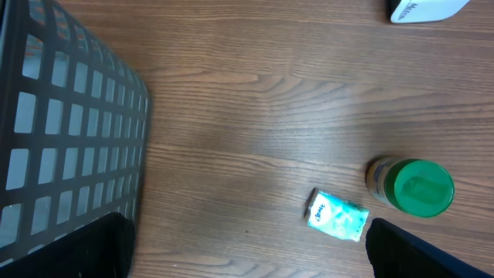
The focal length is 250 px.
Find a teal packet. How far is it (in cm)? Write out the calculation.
Location: (335, 216)
Edge pixels: (308, 205), (362, 227)
Apparent size = √((362 - 308)² + (227 - 205)²) = 58 px
True size ≈ 7.6 cm
Depth = focal length · true size / apparent size = 250 · 7.6 / 58 = 32.8 cm
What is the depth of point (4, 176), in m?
0.15
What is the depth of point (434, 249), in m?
0.07
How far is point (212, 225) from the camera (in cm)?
38.5
